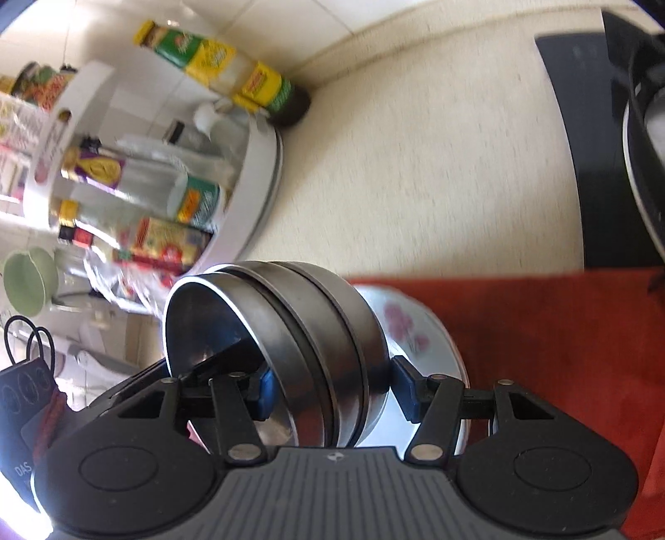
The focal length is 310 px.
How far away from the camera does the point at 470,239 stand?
21.0 centimetres

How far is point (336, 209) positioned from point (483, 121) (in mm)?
171

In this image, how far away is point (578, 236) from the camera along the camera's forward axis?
0.154 meters

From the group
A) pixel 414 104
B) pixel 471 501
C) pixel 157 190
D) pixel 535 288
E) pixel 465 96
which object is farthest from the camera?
pixel 157 190

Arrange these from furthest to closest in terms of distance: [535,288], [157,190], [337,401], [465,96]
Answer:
[157,190] > [465,96] > [535,288] > [337,401]

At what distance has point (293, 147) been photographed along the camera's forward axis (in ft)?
1.291

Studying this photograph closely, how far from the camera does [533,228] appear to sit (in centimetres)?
17.8

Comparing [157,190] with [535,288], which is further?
[157,190]

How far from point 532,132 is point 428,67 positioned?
150mm

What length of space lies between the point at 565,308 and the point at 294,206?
30.6 centimetres

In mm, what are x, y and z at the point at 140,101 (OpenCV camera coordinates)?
(-378, -362, 432)

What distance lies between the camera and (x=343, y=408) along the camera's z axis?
0.107 m

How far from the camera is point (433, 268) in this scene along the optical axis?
0.228m

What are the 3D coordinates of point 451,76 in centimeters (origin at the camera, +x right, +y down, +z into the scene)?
(11.6, -21.1, 24.1)

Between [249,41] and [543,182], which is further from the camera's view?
[249,41]

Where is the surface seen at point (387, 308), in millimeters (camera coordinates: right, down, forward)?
(37, 15, 214)

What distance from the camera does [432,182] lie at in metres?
0.241

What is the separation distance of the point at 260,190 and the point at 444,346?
29.9 cm

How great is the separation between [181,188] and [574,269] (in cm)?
37.9

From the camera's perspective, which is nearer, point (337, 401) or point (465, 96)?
point (337, 401)

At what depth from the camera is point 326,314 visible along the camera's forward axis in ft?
0.373

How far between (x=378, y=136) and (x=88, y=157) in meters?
0.314

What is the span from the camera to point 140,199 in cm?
29.3
